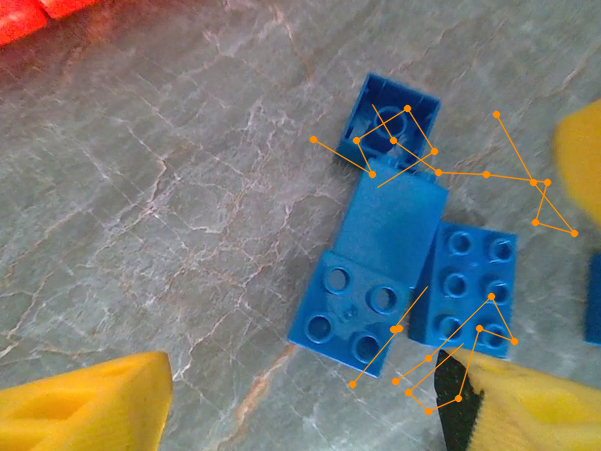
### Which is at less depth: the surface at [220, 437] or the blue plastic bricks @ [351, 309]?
the blue plastic bricks @ [351, 309]

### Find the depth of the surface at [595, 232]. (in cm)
roughly 17.3 cm

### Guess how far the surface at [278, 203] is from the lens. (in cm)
roughly 16.7 cm

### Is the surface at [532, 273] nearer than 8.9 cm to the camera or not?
nope

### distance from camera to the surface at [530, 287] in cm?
roughly 16.7 cm

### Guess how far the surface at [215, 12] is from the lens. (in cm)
roughly 18.1 cm

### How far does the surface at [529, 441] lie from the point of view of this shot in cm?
roughly 5.6 cm

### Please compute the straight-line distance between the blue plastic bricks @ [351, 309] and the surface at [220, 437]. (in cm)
roughly 8.0 cm

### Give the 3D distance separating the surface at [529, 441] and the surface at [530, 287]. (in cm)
roughly 12.9 cm

